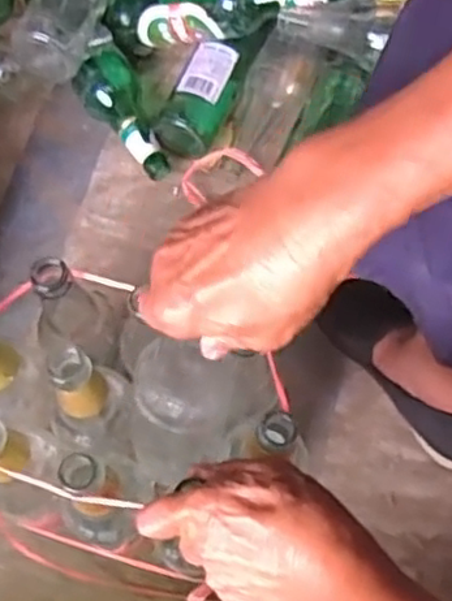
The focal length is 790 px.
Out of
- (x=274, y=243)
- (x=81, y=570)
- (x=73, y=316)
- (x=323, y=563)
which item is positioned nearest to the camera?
(x=274, y=243)

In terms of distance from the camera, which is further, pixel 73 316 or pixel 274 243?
pixel 73 316

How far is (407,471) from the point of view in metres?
0.739

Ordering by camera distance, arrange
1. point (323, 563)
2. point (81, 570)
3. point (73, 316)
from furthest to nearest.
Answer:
point (81, 570), point (73, 316), point (323, 563)

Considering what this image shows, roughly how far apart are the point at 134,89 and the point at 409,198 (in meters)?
0.609

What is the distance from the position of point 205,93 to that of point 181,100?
0.089 ft

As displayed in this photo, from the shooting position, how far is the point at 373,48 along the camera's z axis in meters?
0.823

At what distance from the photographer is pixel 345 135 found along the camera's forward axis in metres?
0.339

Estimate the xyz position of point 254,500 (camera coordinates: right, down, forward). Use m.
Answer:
(0.017, 0.114, 0.450)

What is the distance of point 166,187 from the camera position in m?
0.859

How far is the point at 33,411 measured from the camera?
2.033 ft

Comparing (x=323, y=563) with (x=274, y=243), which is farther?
(x=323, y=563)

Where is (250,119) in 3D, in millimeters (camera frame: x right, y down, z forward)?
(28, -203, 891)

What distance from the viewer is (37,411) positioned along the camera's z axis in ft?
2.040

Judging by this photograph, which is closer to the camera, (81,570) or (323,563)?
(323,563)

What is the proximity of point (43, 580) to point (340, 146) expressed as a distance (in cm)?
53.1

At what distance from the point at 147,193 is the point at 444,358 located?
0.394 m

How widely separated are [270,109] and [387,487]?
1.372 ft

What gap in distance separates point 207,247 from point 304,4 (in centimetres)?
50.0

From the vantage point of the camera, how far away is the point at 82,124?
2.960 feet

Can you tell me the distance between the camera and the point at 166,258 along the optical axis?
15.23 inches

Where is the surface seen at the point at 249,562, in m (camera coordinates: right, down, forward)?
(0.014, 0.150, 0.447)

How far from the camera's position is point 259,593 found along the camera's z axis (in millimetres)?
448
